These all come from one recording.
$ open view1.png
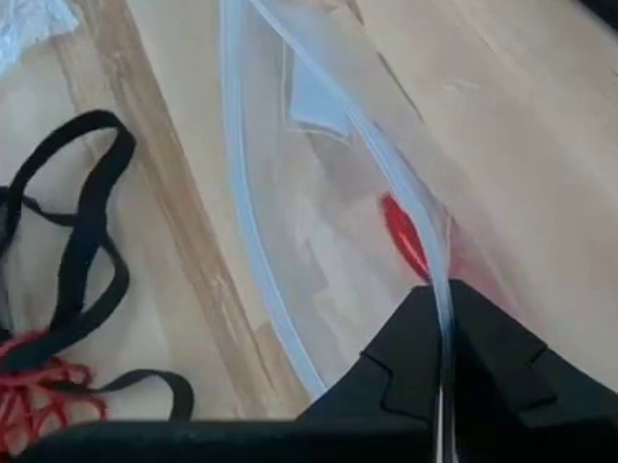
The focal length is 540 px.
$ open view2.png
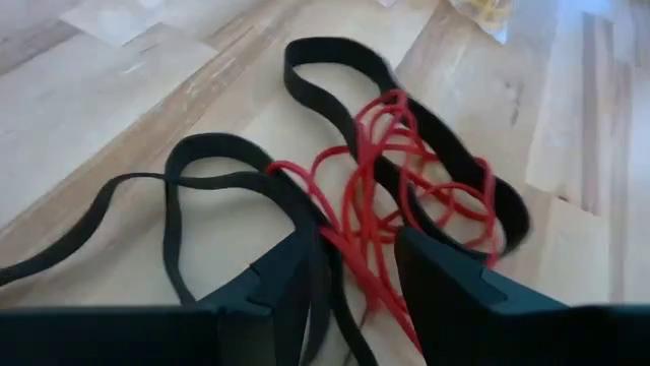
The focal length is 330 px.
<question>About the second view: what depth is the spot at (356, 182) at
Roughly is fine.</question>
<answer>Relative to the camera, the spot at (356, 182) sits at a depth of 14 cm.</answer>
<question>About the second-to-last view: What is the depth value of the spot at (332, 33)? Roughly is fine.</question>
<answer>The camera depth at the spot at (332, 33) is 31 cm.</answer>
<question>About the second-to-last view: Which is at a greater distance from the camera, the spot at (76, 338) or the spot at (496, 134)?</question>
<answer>Comparing the spot at (496, 134) and the spot at (76, 338), the more distant object is the spot at (76, 338).</answer>
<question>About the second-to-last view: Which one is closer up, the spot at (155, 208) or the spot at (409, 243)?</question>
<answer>Comparing the spot at (155, 208) with the spot at (409, 243), the nearer to the camera is the spot at (409, 243).</answer>
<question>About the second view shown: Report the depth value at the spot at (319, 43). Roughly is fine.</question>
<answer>The camera sees the spot at (319, 43) at a depth of 19 cm.</answer>
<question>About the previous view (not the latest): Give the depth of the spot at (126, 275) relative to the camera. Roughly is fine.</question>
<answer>The camera is separated from the spot at (126, 275) by 30 cm.</answer>
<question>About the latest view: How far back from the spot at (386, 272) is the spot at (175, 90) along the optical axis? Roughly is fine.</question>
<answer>The difference in camera distance, the spot at (175, 90) minus the spot at (386, 272), is 4 cm.</answer>
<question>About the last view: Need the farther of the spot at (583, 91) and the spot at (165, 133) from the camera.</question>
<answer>Between the spot at (165, 133) and the spot at (583, 91), the one that lies farther from the camera is the spot at (583, 91).</answer>
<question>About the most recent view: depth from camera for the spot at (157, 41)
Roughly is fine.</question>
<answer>The camera sees the spot at (157, 41) at a depth of 18 cm.</answer>
